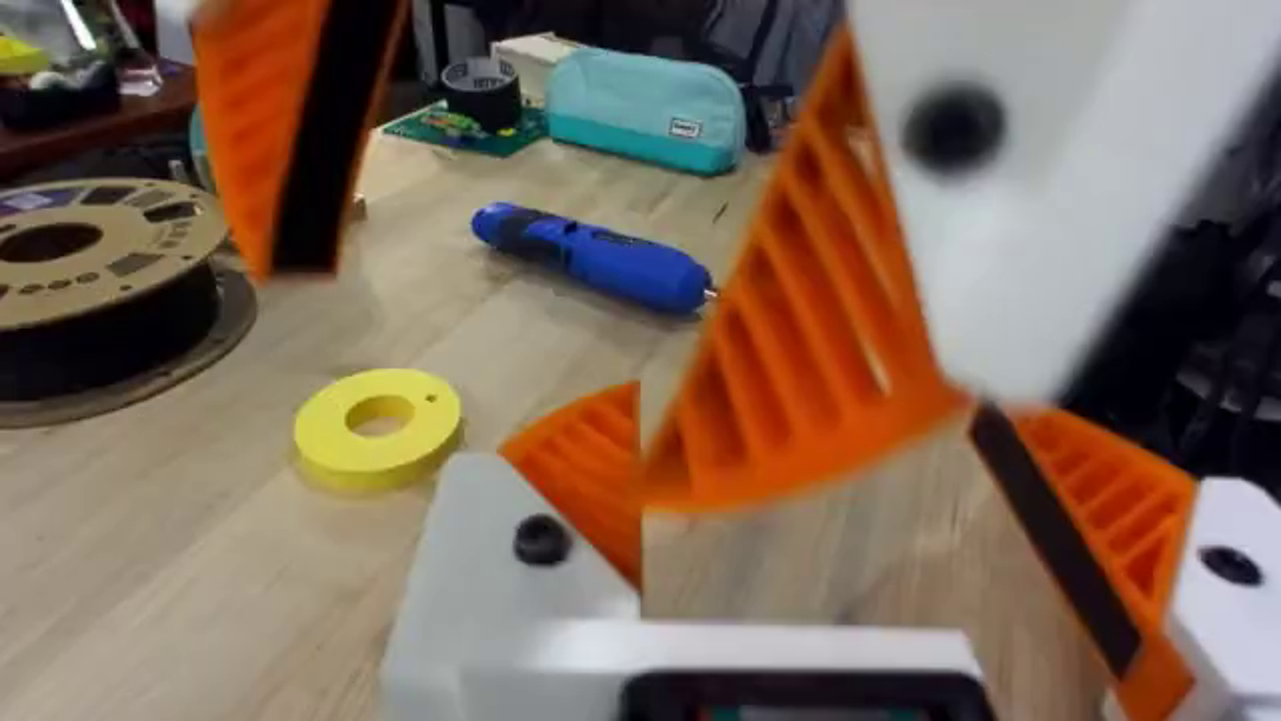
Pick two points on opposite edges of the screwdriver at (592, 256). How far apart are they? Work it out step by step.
Actual size ≈ 4.2 cm
Edges: (584, 282), (602, 229)
Size in pixels = √((602 - 584)² + (282 - 229)²) = 56 px
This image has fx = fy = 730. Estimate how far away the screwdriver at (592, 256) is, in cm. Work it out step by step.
Distance = focal length × actual size / size in pixels = 730 × 4.2 / 56 = 54.8 cm
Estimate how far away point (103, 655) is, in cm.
29.8
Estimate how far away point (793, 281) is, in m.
0.120
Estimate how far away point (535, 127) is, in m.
0.836
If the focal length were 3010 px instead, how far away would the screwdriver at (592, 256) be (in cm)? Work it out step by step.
Distance = focal length × actual size / size in pixels = 3010 × 4.2 / 56 = 225.8 cm
